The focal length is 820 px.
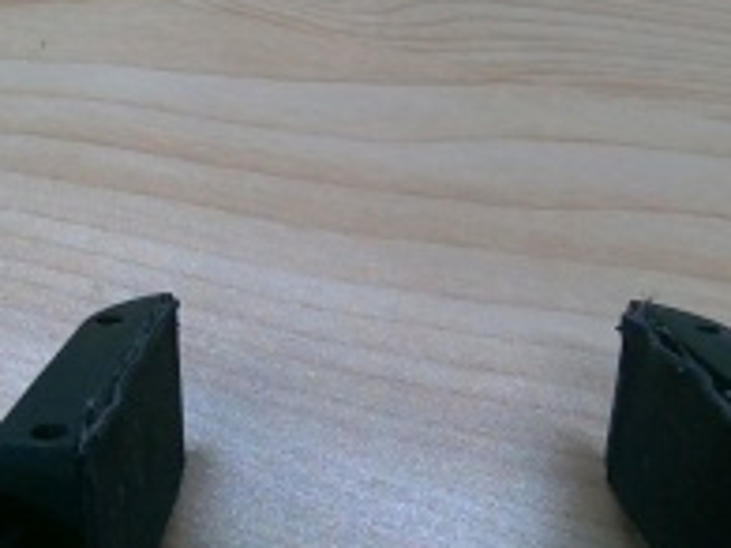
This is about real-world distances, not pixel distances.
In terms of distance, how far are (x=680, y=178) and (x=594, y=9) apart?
0.163ft

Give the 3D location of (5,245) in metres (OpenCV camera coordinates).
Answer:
(-0.057, -0.004, 0.128)

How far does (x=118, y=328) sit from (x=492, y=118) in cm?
9.3

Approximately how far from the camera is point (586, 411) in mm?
114

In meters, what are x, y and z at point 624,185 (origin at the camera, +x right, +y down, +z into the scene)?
(0.044, -0.015, 0.143)

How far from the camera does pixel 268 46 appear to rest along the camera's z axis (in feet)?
0.536

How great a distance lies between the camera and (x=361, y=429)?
11.0cm

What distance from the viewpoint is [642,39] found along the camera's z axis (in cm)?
17.0

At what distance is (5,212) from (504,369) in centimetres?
8.4

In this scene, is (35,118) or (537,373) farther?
(35,118)

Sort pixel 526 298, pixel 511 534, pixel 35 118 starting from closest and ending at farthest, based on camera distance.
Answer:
pixel 511 534 → pixel 526 298 → pixel 35 118

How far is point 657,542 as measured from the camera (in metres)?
0.089

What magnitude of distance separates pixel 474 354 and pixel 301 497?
0.033m

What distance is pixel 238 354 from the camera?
11.7cm

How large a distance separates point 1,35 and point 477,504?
0.130m

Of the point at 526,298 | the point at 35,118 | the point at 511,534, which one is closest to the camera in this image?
the point at 511,534

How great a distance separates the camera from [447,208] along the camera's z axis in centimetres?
13.7

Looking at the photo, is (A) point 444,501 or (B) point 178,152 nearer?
(A) point 444,501

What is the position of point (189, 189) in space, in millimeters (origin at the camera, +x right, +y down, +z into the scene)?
(-30, -14, 137)

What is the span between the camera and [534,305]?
0.125m

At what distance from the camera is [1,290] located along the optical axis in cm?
12.2

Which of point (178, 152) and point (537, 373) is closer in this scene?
point (537, 373)

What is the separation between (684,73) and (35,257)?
4.92 inches
